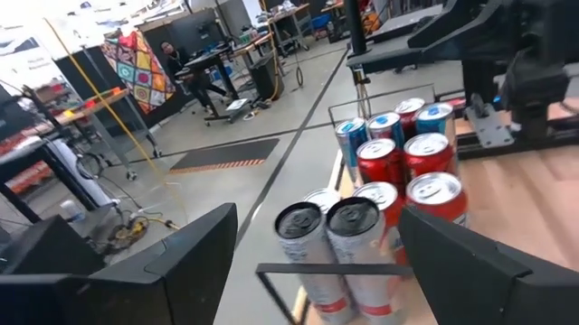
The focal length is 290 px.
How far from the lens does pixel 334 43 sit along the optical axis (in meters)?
6.106

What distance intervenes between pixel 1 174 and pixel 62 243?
3.140ft

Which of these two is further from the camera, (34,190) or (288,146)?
(34,190)

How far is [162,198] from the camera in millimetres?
3032

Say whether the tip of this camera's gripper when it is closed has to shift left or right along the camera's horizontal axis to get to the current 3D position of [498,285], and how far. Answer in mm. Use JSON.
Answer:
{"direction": "right", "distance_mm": 34}

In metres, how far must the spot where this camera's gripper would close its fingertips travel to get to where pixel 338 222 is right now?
0.184

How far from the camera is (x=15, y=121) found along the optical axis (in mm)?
2489

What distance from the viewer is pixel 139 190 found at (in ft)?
11.273

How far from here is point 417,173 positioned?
398mm

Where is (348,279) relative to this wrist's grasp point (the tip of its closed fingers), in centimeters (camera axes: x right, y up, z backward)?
(5.0, -10.3, -20.2)

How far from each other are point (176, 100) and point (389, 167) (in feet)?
20.143

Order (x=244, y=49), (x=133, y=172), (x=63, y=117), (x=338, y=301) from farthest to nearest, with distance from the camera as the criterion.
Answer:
(x=244, y=49) → (x=133, y=172) → (x=63, y=117) → (x=338, y=301)

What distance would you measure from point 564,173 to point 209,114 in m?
4.881

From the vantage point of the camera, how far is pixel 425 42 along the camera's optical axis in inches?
13.69

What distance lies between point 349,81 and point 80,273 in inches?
140.70

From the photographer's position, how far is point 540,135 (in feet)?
1.769

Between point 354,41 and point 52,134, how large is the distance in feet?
9.415

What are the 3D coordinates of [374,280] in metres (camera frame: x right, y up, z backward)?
(0.082, -0.114, -0.290)

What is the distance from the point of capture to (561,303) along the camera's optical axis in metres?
0.049

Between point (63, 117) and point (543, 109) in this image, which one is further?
point (63, 117)

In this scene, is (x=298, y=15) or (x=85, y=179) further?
(x=298, y=15)

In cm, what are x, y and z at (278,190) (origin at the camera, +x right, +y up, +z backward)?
(-11.3, -20.3, -239.5)

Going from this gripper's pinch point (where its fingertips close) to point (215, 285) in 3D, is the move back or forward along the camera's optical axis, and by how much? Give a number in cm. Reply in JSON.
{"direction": "back", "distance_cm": 2.5}

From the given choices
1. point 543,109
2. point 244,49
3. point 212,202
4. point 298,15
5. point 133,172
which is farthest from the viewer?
point 298,15

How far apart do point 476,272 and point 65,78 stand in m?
6.018

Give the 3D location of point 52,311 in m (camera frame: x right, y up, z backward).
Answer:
(-0.029, -0.018, -0.036)

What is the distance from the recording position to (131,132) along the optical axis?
14.036 ft
